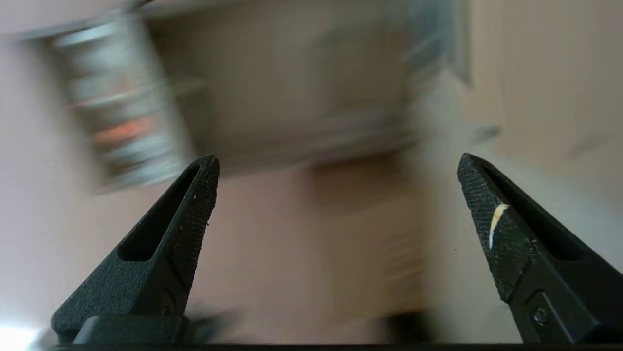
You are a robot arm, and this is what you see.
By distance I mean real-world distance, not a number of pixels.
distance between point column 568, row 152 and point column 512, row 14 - 212 millimeters
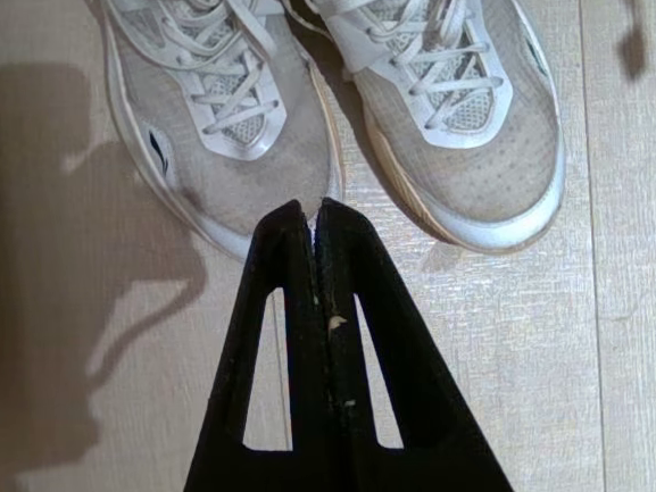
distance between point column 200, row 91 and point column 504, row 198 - 171 millimeters
